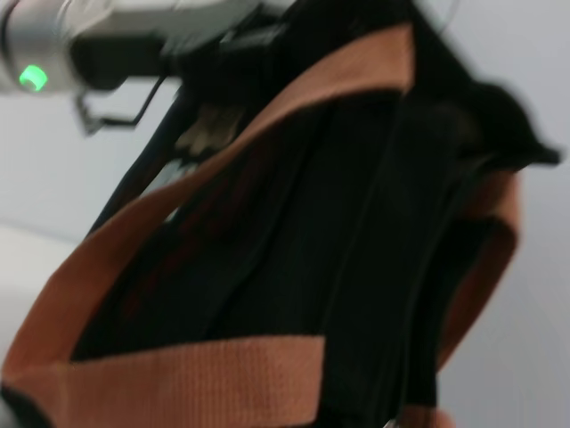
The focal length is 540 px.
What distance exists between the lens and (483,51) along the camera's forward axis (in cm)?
69.4

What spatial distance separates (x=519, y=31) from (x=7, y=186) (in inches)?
28.64

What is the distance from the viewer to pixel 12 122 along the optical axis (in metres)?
0.76

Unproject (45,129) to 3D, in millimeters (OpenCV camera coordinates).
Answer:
(-357, -125, 794)

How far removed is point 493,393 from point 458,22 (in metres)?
0.49

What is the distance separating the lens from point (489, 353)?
73.4cm

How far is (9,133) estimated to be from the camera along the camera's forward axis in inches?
29.95

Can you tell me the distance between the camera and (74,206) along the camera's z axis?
865 mm

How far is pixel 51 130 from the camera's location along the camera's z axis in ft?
2.62

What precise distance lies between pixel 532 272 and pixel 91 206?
26.44 inches

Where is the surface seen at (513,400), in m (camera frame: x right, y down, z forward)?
(0.298, 0.249, 0.731)

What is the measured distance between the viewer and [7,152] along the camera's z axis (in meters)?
0.77

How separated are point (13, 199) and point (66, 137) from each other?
0.12 meters

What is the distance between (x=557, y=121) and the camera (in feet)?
2.23

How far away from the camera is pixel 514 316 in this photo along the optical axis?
0.73 m

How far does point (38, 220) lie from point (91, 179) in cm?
10.0

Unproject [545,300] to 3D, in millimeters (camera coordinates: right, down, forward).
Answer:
(337, 112, 721)

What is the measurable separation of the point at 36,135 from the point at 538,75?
0.69 m
